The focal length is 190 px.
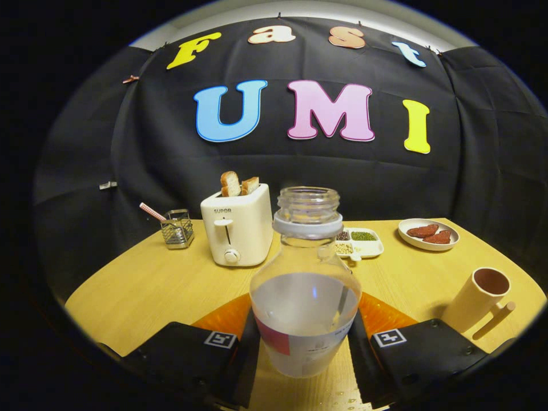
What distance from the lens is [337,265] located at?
8.9cm

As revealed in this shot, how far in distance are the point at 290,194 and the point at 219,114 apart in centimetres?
70.8

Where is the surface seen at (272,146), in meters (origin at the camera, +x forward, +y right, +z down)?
(0.645, -0.011, -0.244)

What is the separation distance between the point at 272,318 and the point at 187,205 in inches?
28.88

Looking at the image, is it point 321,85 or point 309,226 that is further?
point 321,85

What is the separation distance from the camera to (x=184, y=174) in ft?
2.25

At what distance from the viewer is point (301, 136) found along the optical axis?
24.76 inches

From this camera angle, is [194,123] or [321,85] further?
[194,123]

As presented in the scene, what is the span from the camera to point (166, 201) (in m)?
0.72

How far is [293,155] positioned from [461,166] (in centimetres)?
90.0

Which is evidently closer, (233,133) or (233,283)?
(233,283)

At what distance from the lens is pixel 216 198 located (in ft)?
1.18

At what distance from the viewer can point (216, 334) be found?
2.81 inches

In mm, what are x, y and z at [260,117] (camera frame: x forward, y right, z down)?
(622, -63, -372)

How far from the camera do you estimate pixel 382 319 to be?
76 mm

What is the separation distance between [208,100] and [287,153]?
0.43 m

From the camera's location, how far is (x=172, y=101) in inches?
24.13
